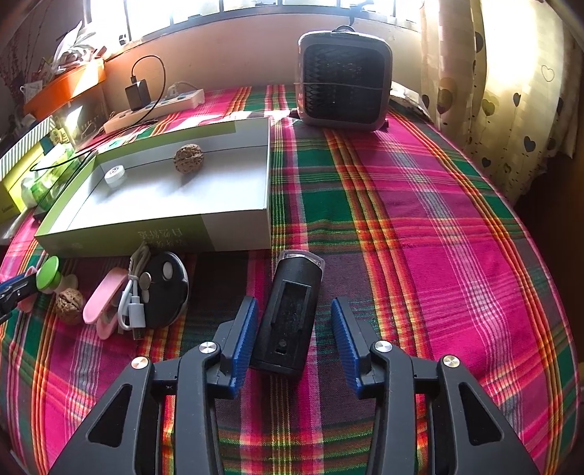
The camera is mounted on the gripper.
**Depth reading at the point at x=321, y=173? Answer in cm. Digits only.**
21.2

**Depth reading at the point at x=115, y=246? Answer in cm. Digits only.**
13.9

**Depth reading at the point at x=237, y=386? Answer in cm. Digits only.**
6.7

